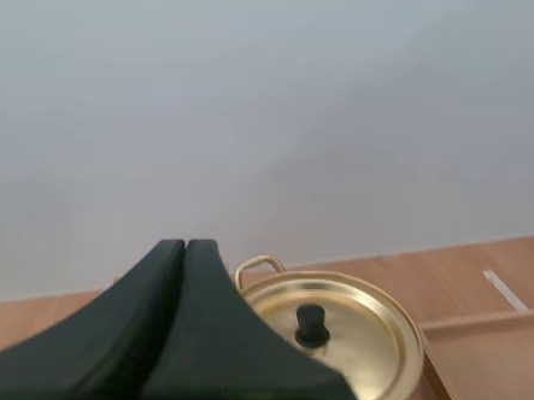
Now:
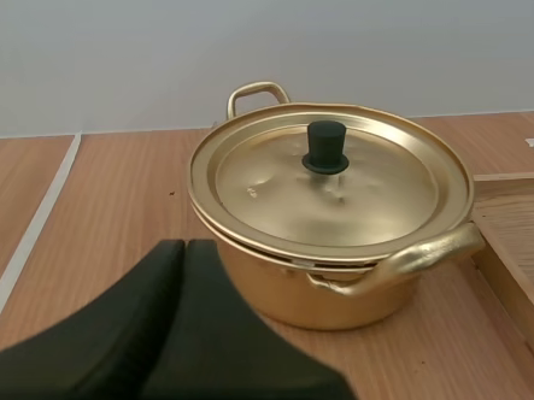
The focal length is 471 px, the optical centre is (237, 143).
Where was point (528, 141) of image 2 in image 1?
[486, 274]
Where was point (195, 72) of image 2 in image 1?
[206, 233]
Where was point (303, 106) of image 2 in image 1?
[295, 275]
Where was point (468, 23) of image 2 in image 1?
[424, 179]
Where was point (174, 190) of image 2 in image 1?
hidden
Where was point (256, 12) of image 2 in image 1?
[252, 185]
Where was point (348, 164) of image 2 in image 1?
[330, 337]
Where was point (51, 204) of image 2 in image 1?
hidden
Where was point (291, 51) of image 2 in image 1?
[283, 211]
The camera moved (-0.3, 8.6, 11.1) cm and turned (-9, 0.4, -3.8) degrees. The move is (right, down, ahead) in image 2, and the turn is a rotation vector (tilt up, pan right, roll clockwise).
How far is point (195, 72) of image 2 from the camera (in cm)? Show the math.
In image 1: (206, 233)
Lens distortion: small
With the camera's turn undone = (206, 233) rotated by (9, -0.4, 3.8) degrees = (200, 156)
Parallax in y = 156 - 72 = 84 px
Pixels from centre = 156 - 143 = 13 px
Depth = (focal length × move down - pixels from centre × move ahead) / parallax = (471 × 8.6 - 13 × 11.1) / 84 = (4050.6 - 144.3) / 84 = 3906.3 / 84 = 46.5 cm
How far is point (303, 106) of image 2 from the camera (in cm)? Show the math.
In image 1: (295, 275)
Lens distortion: small
With the camera's turn undone = (295, 275) rotated by (9, -0.4, 3.8) degrees = (284, 201)
Parallax in y = 201 - 106 = 95 px
Pixels from centre = 201 - 143 = 58 px
Depth = (focal length × move down - pixels from centre × move ahead) / parallax = (471 × 8.6 - 58 × 11.1) / 95 = (4050.6 - 643.8) / 95 = 3406.8 / 95 = 35.9 cm
